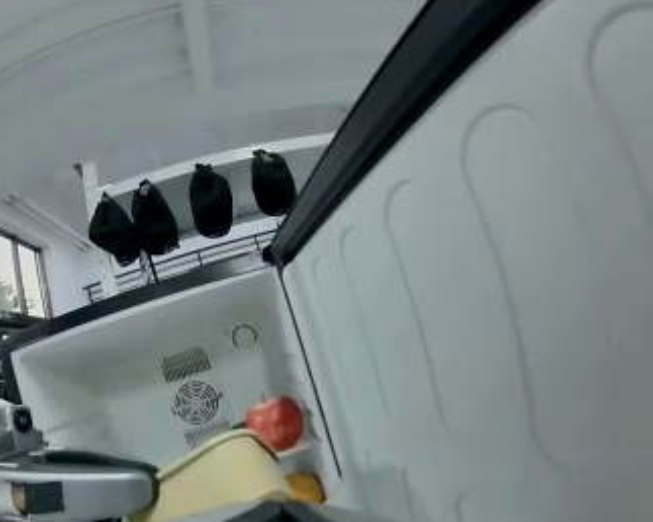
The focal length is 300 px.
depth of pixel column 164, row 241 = 0.993 m
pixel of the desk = not in frame
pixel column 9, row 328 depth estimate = 2.996 m
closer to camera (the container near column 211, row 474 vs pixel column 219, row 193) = the container near column 211, row 474
